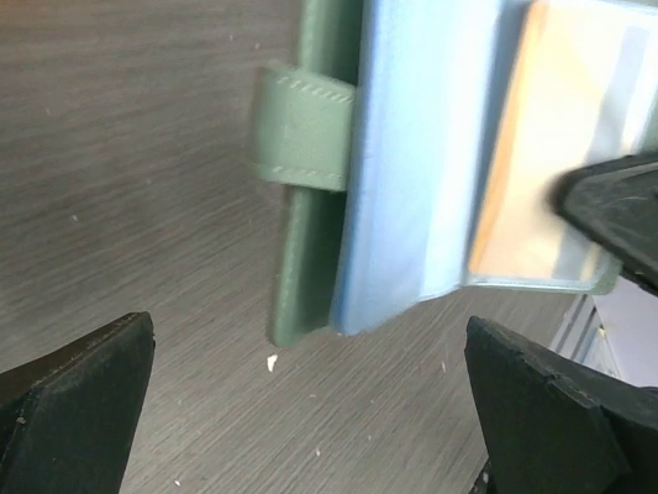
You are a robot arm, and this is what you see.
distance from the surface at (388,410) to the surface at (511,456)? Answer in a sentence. The Euclidean distance from the surface at (388,410) to the surface at (511,456) measures 266 millimetres.
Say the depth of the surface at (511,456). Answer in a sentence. The scene depth at the surface at (511,456) is 114 millimetres.
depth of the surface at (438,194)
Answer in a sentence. The picture puts the surface at (438,194) at a depth of 147 millimetres.
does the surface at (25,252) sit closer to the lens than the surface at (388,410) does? yes
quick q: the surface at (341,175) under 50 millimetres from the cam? no
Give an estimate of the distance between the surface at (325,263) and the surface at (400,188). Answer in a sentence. As the crow flies, the surface at (325,263) to the surface at (400,188) is 26 millimetres.
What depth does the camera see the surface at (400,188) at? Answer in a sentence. Measured from the camera, the surface at (400,188) is 129 millimetres away.
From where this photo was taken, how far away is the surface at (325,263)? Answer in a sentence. The range from the camera to the surface at (325,263) is 130 millimetres.
